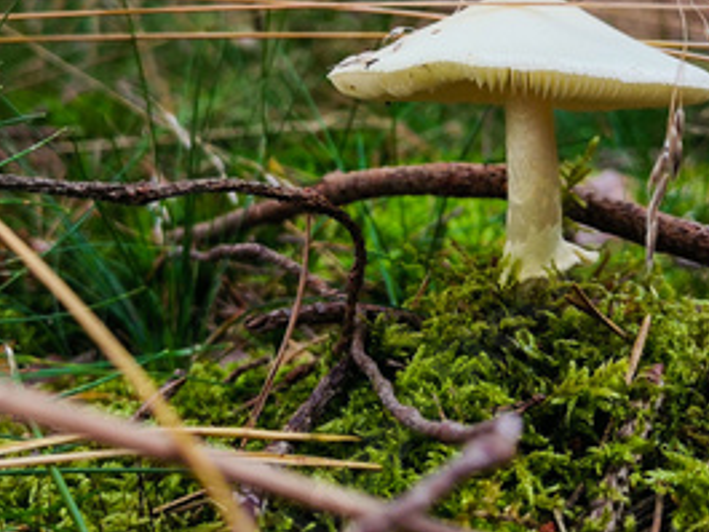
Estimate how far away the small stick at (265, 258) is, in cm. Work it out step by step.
Edge pixels: (191, 251), (340, 294)
Real size ≈ 3.2 cm
Size in pixels = √((340 - 191)² + (294 - 251)²) = 155 px
Focal length ≈ 1000 px
Depth = focal length × real size / size in pixels = 1000 × 3.2 / 155 = 20.6 cm
